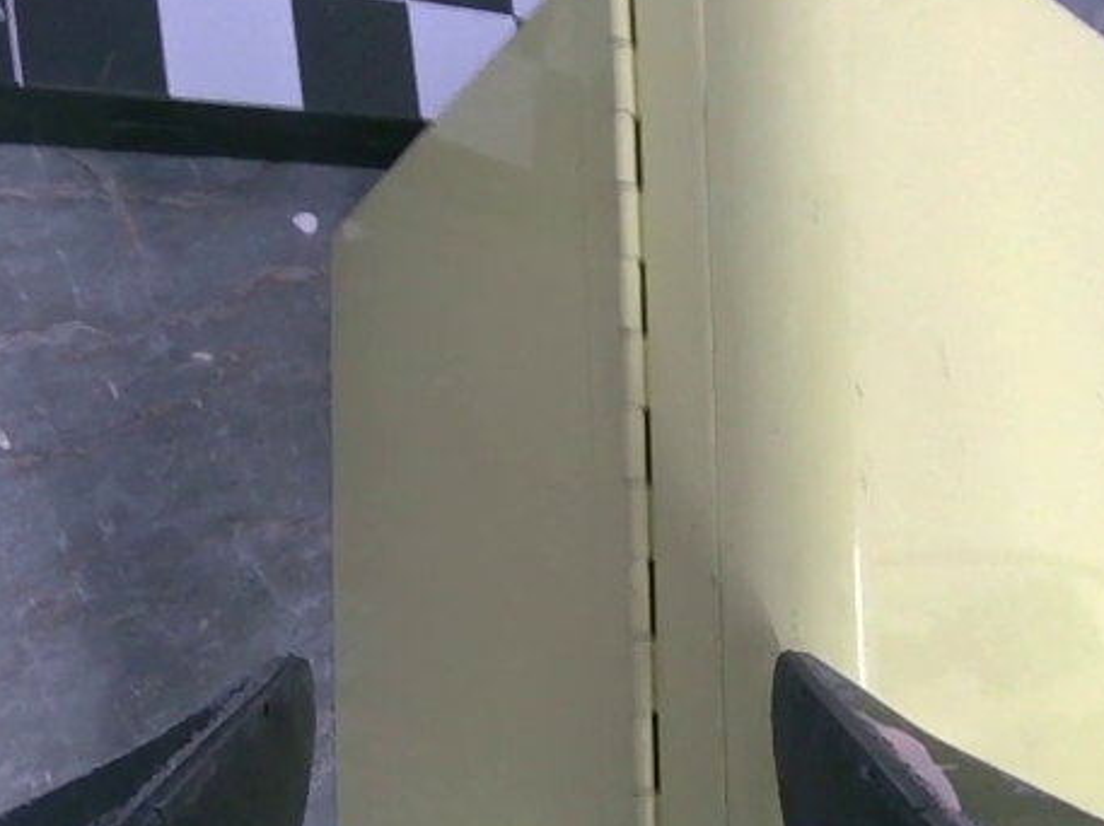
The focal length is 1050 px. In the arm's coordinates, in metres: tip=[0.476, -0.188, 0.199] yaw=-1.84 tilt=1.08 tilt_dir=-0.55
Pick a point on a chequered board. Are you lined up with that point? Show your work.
Chequered board: pixel (312, 37)
Where the gripper would land, going straight down: (261, 682)
Gap right in the image ≈ -0.002 m
Gap up in the image ≈ 0.180 m
Image right, in the arm's axes = (cos(yaw), sin(yaw)) = (cos(-1.84), sin(-1.84)) = (-0.266, -0.964)
Image up, in the arm's axes = (-sin(yaw), cos(yaw)) = (0.964, -0.266)
Move = gap right × image right + gap up × image up = -0.002 × (-0.266, -0.964) + 0.180 × (0.964, -0.266) = (0.174, -0.046) m
Goal = tip + move = (0.476, -0.188) + (0.174, -0.046) = (0.650, -0.234) m
Length of the move = √(0.174² + (-0.046)²) = 0.180 m
Lined up (within 0.02 m)? 0.180 ≥ 0.02, so no
